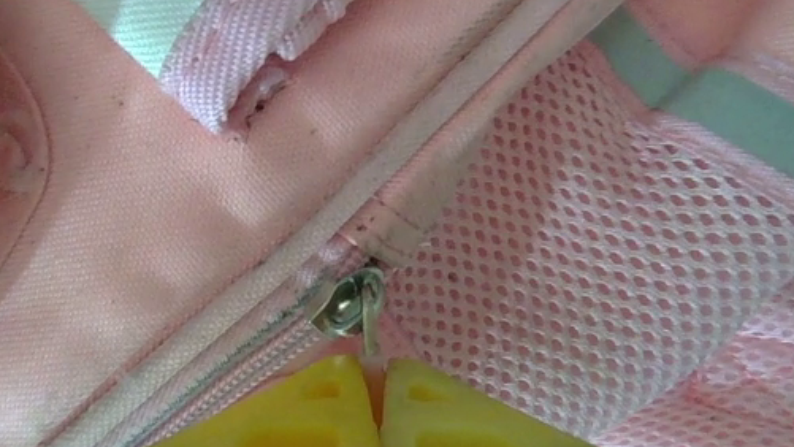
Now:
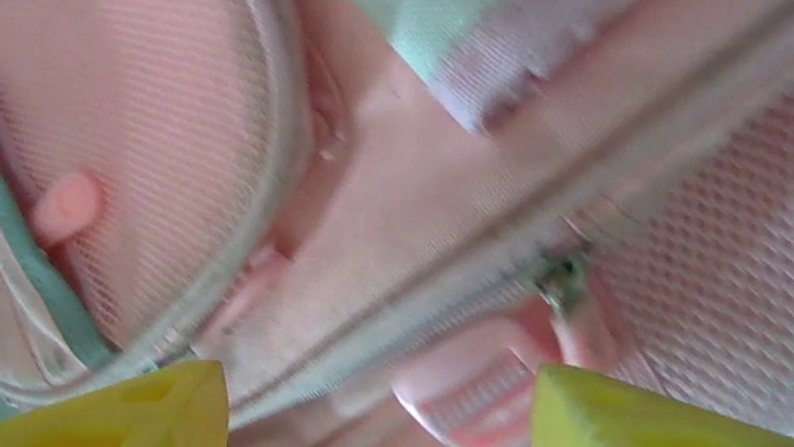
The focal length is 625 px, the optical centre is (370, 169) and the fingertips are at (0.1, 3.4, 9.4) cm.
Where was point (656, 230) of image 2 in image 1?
[437, 248]
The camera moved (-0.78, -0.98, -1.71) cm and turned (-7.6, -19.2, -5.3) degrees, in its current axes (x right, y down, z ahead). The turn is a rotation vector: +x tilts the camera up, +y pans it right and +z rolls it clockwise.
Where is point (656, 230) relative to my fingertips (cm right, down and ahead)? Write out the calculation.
Match in image 1: (437, 248)
Lens distortion: small
Without the rotation = (437, 248) rotated by (7.6, 19.2, 5.3) degrees = (659, 184)
Parallax in y = 184 - 230 = -46 px
Pixels from centre = 184 - 169 = 15 px
Depth = (focal length · move down - pixels from centre · move ahead) / parallax = (625 · (-0.98) - 15 · (-1.71)) / (-46) = (-612.5 - (-25.65)) / (-46) = -586.85 / (-46) = 12.8 cm
Right of the camera = (x - centre x) · depth / focal length = (656 - 370) · 12.8 / 625 = 5.9 cm
Down from the camera = (y - centre y) · depth / focal length = (230 - 169) · 12.8 / 625 = 1.2 cm
Offset = (right, down, depth) - fingertips = (5.9, 1.2, 12.8) - (0.1, 3.4, 9.4) = (5.8, -2.2, 3.4) cm
Between the fingers? no
